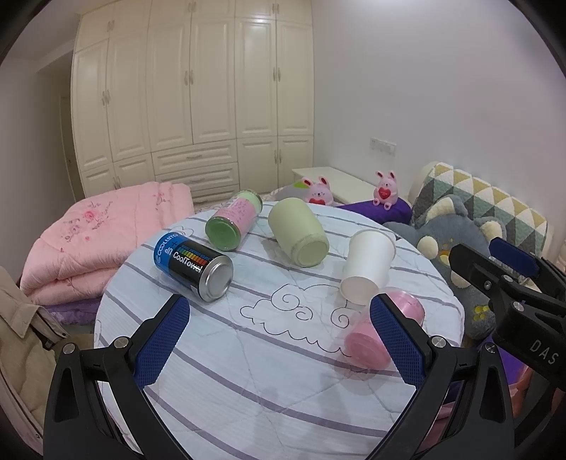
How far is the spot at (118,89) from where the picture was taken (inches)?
~46.5 in

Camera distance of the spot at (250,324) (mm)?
~238 mm

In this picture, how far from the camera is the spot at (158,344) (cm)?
~7.3 cm

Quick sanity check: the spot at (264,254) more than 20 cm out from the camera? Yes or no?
yes

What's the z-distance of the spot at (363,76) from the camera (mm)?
~1203 mm

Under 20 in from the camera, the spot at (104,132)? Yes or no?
no

